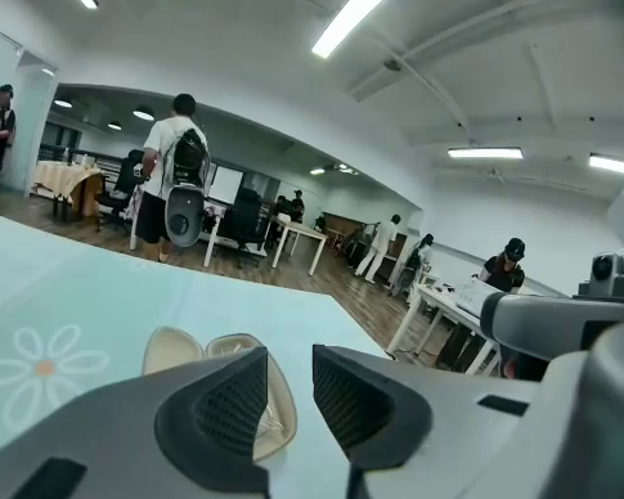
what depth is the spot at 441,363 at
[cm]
~185.6cm

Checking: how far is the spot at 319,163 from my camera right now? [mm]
~5129mm

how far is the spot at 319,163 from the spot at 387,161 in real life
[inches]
~76.6in

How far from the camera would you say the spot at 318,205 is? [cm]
~558.1cm

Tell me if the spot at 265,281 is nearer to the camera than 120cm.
no

